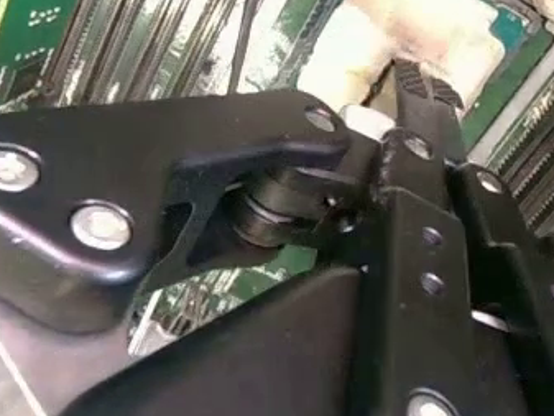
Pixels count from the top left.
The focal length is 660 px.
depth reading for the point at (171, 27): 16.7 cm
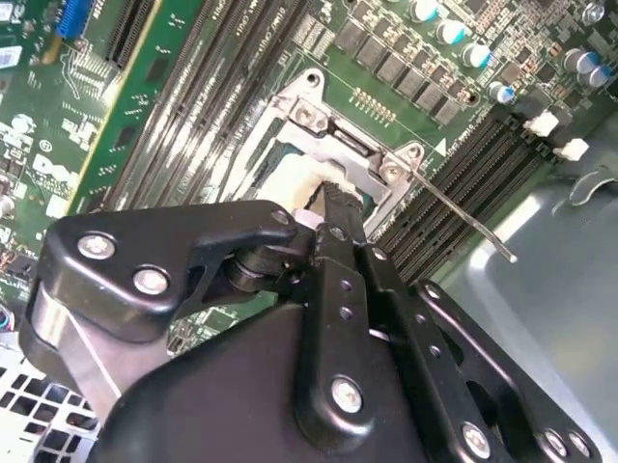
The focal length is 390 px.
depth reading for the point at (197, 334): 22.6 cm
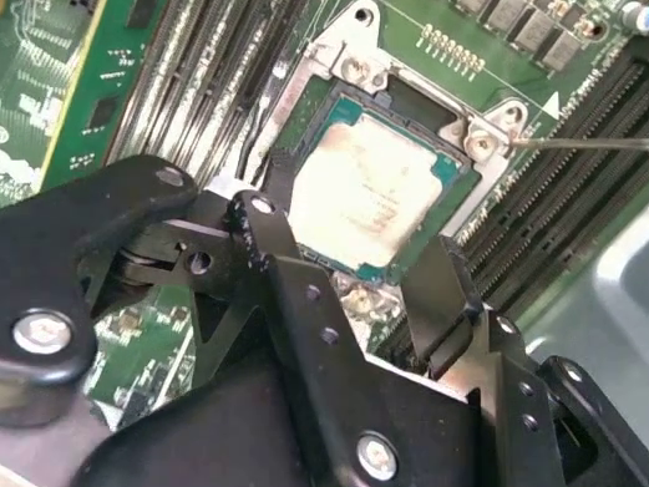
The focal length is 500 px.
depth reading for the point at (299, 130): 15.6 cm
